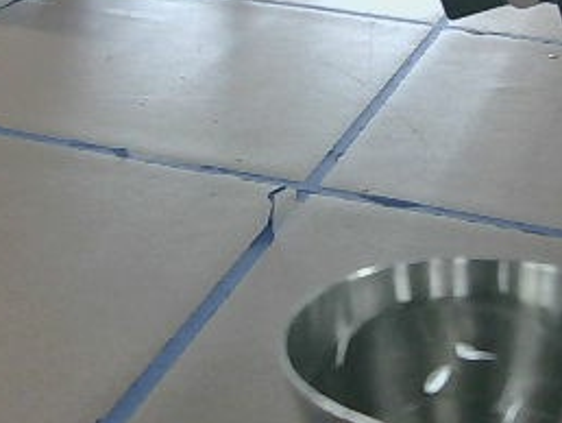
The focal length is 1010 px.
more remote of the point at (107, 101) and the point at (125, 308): point at (107, 101)
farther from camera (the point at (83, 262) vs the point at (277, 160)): point at (277, 160)
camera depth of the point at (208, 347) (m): 0.512
